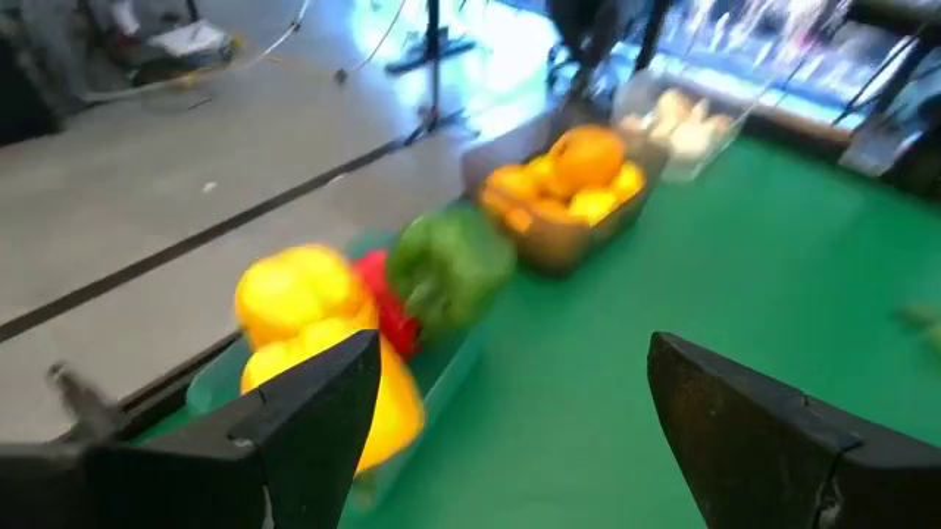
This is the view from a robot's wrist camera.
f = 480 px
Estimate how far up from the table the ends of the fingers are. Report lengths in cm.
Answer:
23.0 centimeters
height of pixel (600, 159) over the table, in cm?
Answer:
7.9 centimeters
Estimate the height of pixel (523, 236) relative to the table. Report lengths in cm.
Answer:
4.5 centimeters
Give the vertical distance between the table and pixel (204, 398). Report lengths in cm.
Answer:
6.4 centimeters
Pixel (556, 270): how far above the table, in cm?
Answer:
1.9 centimeters
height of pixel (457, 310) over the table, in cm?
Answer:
9.8 centimeters
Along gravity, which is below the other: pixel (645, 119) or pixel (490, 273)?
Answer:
Pixel (645, 119)
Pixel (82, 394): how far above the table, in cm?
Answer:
2.4 centimeters
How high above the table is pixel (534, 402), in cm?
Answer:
0.0 centimeters
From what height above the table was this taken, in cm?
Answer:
32.0 centimeters
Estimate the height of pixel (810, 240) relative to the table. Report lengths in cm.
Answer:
0.0 centimeters
